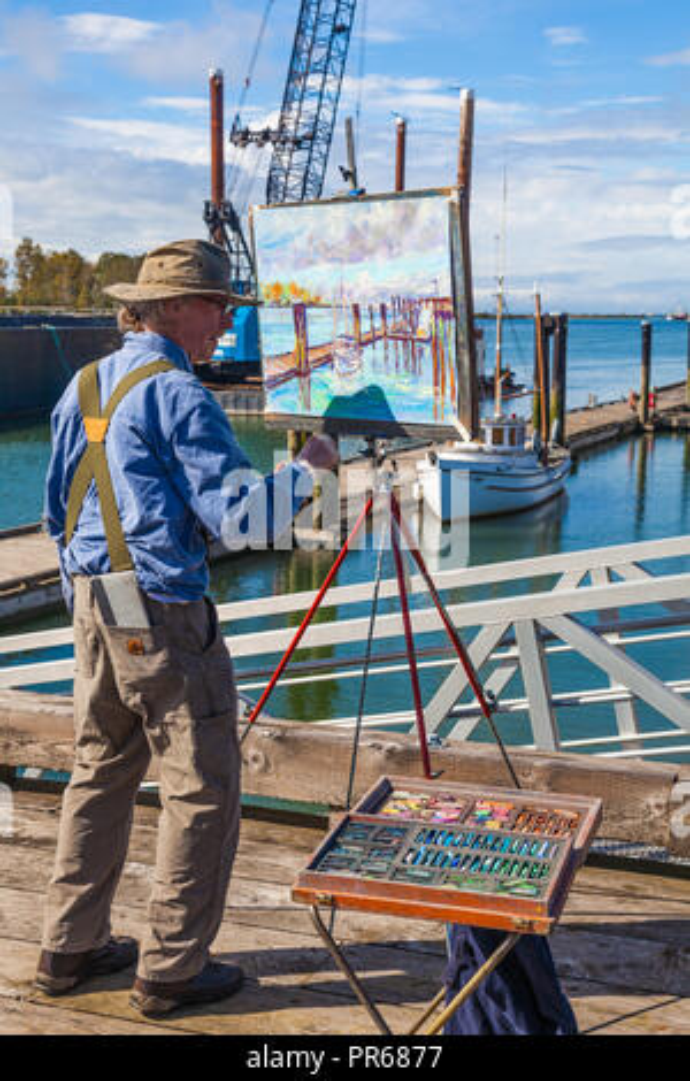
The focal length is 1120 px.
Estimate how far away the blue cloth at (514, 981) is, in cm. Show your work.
Endpoints: (444, 1027), (577, 1027)
Real size ≈ 29.3 cm
Size in pixels = 577 - 444 = 133 px
Depth = focal length * real size / size in pixels = 1120 * 29.3 / 133 = 246.7 cm
